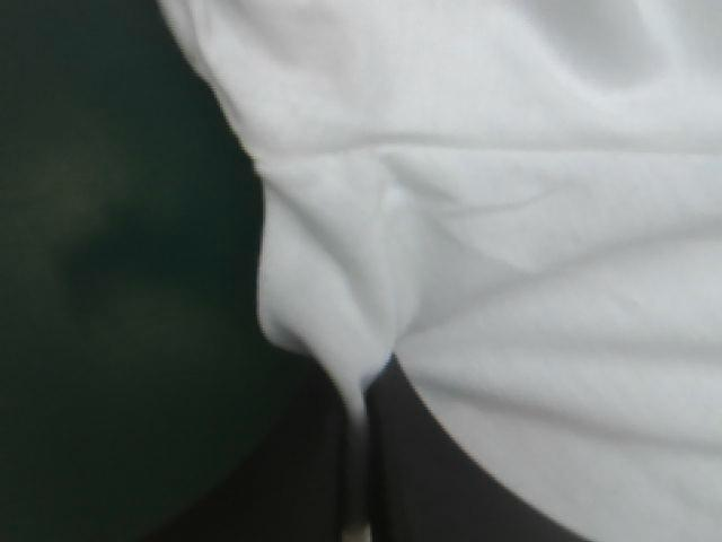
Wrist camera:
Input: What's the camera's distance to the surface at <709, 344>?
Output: 12 centimetres.
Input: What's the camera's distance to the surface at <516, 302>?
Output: 11 centimetres.
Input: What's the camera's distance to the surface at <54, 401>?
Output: 11 centimetres.
